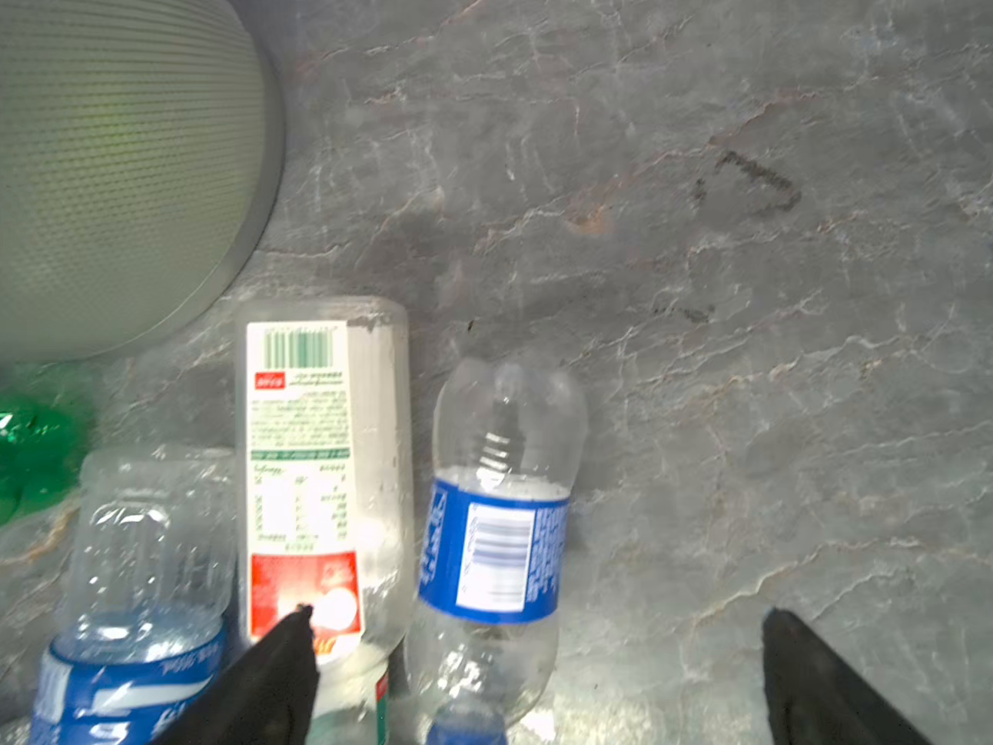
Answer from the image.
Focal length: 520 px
Which direction, right or left, is a sideways-moving arm going if it passes over the red label at x=291, y=582 before the blue label at x=496, y=543? right
To switch this shot from landscape to portrait, suppose you rotate it a quarter turn to the right, clockwise. Would the blue label at x=496, y=543 then sit below or above the red label at x=291, y=582? below
